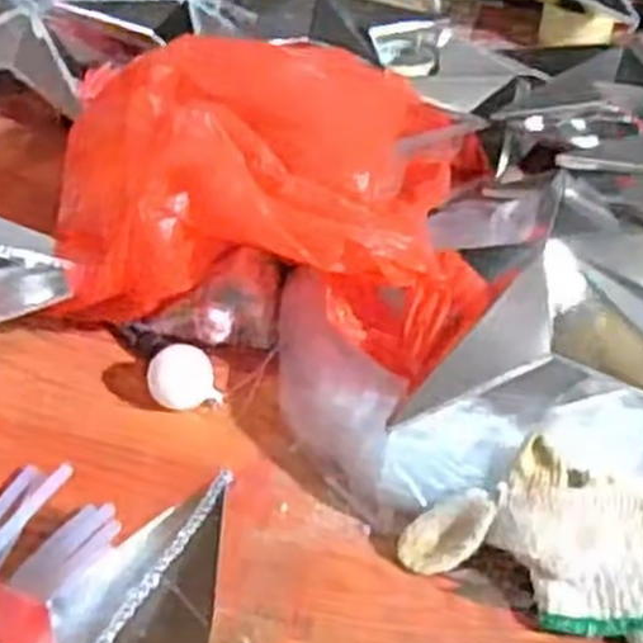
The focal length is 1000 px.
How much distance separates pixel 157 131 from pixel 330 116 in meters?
0.125

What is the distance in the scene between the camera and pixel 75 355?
0.652 metres

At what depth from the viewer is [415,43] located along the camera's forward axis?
1055 mm

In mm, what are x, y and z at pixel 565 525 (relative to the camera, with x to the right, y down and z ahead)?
(121, 102, 510)

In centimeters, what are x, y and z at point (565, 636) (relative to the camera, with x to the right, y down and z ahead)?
(12.0, 15.5, 50.9)

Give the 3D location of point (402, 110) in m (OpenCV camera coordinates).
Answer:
(0.062, -0.162, 0.763)

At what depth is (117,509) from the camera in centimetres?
55.2

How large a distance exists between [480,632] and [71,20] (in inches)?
27.39

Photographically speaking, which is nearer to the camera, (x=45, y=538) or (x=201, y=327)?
(x=45, y=538)

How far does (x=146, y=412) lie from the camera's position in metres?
0.613

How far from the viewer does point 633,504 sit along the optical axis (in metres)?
0.512

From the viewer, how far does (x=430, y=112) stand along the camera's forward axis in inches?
31.27

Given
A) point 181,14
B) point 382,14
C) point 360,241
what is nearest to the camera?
point 360,241

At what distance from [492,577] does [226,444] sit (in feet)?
0.560

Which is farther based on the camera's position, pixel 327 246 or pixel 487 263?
pixel 487 263

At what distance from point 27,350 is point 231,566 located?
219 mm

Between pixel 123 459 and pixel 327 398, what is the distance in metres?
0.125

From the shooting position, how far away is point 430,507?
53.5 centimetres

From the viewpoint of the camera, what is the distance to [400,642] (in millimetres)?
502

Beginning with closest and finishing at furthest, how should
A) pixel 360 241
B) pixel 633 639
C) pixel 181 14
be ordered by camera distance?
pixel 633 639 < pixel 360 241 < pixel 181 14

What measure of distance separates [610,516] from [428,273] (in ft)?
0.561

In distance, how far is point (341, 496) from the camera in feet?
1.867

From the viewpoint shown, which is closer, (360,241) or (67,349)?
(360,241)
